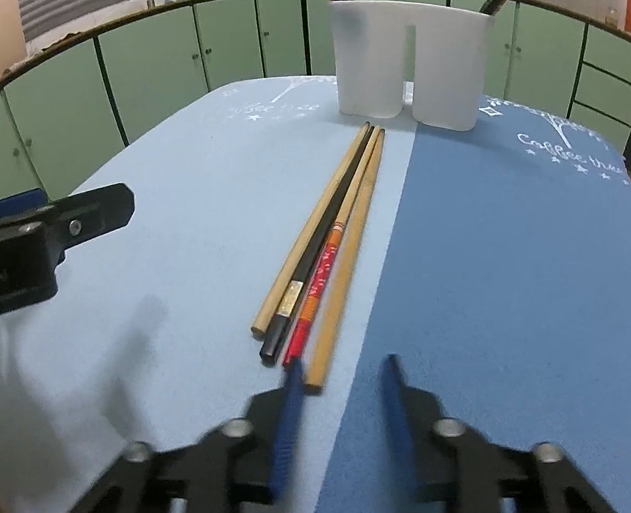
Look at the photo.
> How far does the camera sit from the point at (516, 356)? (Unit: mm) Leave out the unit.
119
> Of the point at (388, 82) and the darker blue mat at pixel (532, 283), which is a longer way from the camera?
point at (388, 82)
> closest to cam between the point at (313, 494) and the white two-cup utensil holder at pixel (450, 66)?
point at (313, 494)
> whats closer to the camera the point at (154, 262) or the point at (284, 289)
point at (284, 289)
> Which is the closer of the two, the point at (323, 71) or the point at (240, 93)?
point at (240, 93)
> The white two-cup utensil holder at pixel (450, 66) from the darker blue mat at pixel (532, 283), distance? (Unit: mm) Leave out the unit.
210
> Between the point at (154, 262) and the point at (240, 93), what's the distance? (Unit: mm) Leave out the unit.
333
